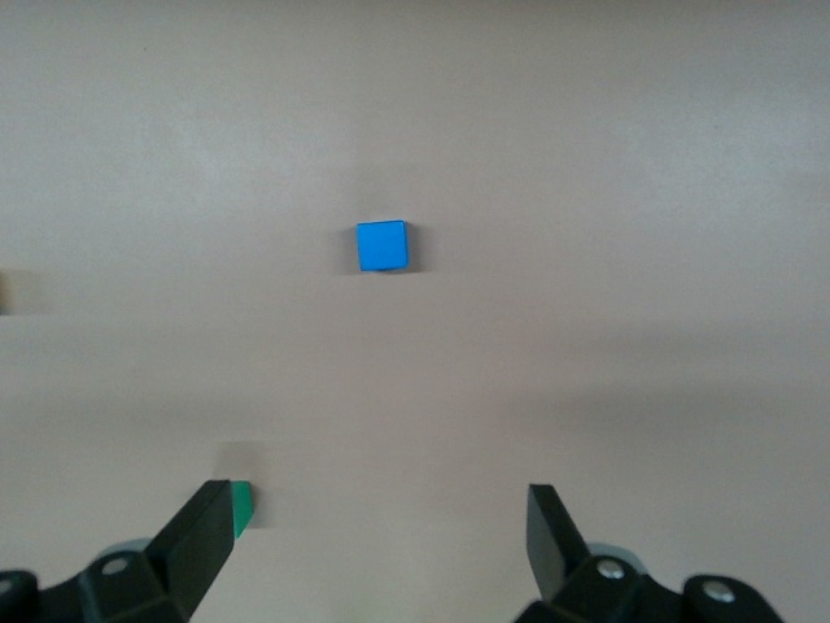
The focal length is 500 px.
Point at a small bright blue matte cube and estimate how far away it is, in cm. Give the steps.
Position in the image: (381, 240)
Endpoints: (358, 247), (406, 244)
Apparent size = √((406 − 358)² + (247 − 244)²) = 48 px
Physical size ≈ 5.0 cm
Distance = focal length × physical size / apparent size = 500 × 5.0 / 48 = 52.1 cm
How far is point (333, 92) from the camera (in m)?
0.539
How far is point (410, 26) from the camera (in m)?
0.524
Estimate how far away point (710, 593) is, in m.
0.095
